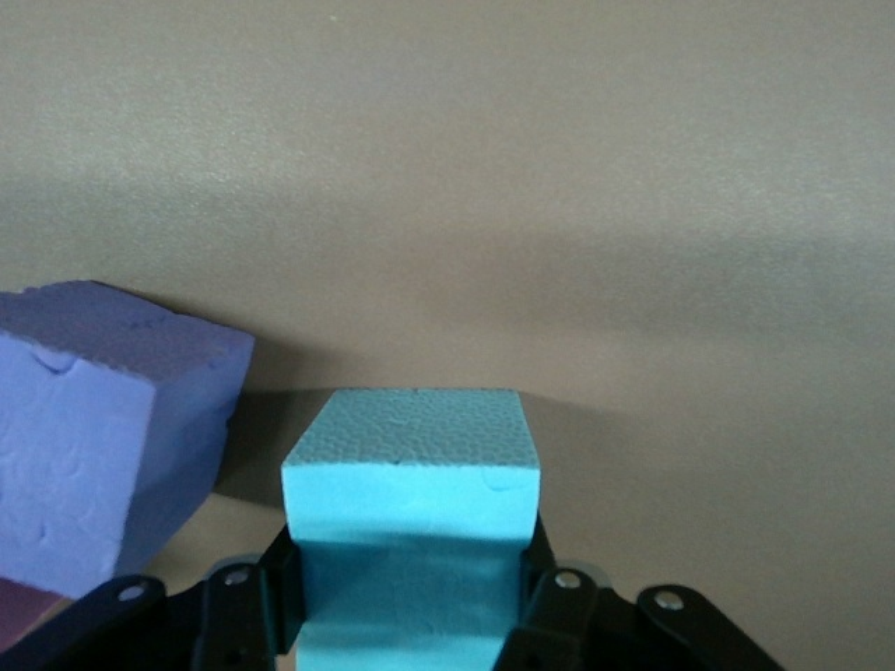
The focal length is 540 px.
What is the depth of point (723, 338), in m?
0.17
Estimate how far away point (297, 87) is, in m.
0.16
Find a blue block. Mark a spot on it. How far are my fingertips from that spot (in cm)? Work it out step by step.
Where the fingertips would meet: pixel (417, 546), depth ≈ 16.4 cm
Blue block: pixel (119, 387), depth ≈ 12.1 cm
Ahead = object depth − fingertip depth = 12.1 − 16.4 = -4.3 cm
Right of the fingertips ≈ -6.4 cm
Down from the fingertips ≈ -5.2 cm
Total distance = √(ahead² + right² + down²) = √((-4.3)² + (-6.4)² + (-5.2)²) = 9.3 cm
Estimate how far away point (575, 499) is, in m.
0.18
